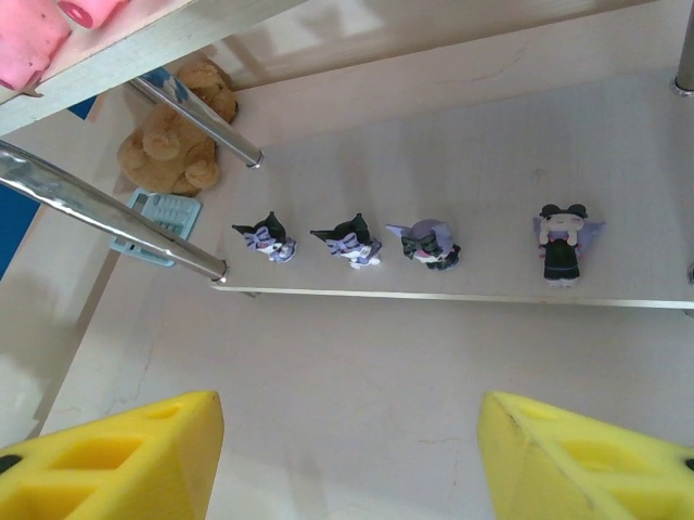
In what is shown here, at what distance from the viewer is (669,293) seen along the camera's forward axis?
0.923 feet

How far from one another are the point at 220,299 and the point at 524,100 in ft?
1.453

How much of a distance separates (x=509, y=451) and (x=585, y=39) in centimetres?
52.8

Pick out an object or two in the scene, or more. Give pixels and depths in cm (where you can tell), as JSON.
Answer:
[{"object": "blue calculator", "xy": [157, 222]}, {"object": "teddy bear", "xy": [172, 140], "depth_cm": 63.1}]

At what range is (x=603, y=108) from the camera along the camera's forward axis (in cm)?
35.3

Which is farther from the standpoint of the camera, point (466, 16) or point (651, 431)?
point (466, 16)

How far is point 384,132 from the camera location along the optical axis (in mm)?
469

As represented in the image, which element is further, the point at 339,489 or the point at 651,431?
the point at 339,489

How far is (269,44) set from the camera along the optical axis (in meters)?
0.669

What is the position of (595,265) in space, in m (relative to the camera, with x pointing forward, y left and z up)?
(0.310, -0.184, -0.004)

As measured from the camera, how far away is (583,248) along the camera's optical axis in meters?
0.306

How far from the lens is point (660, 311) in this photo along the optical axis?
0.334 m

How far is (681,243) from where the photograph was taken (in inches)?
11.36

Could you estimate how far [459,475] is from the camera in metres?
0.360

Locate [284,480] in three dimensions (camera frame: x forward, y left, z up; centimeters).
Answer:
(43.9, 6.2, -22.8)

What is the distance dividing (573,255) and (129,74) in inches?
11.43

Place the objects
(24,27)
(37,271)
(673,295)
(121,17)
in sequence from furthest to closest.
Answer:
(37,271), (673,295), (24,27), (121,17)

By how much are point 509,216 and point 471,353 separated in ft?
0.430
